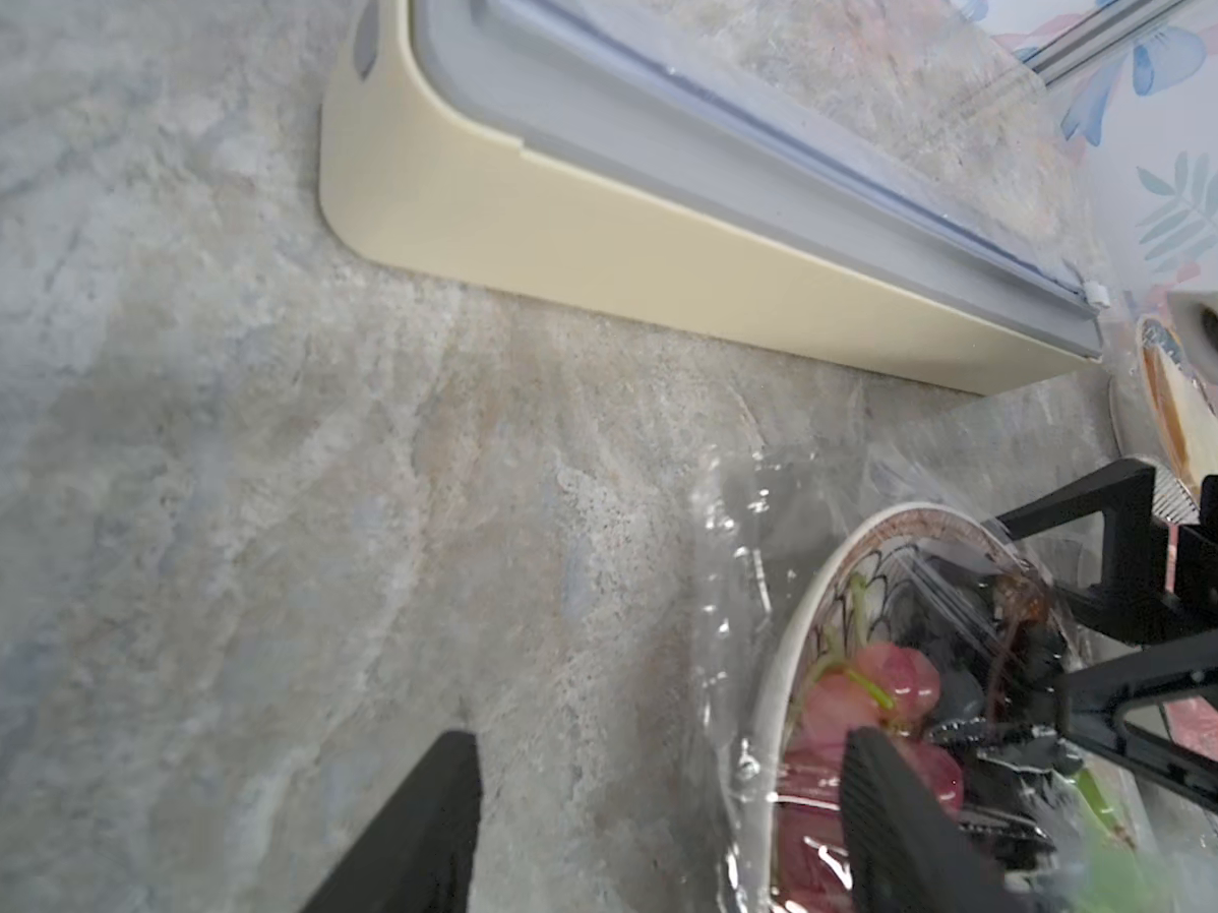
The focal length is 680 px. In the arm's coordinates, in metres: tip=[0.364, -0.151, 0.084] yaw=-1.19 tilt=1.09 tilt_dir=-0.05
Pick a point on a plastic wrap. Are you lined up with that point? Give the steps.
Plastic wrap: pixel (872, 612)
Where the gripper would land if lowered vertically: (457, 746)
Error right in the image: about 0.115 m
Error up in the image: about 0.032 m
Image right, in the arm's axes = (cos(yaw), sin(yaw)) = (cos(-1.19), sin(-1.19)) = (0.372, -0.928)
Image up, in the arm's axes = (-sin(yaw), cos(yaw)) = (0.928, 0.372)
Move = error right * image right + error up * image up = 0.115 * (0.372, -0.928) + 0.032 * (0.928, 0.372) = (0.072, -0.095) m
Goal = tip + move = (0.364, -0.151) + (0.072, -0.095) = (0.436, -0.246) m
Length of the move = sqrt(0.072^2 + (-0.095)^2) = 0.119 m
Lined up (within 0.02 m)? 0.119 >= 0.02, so no
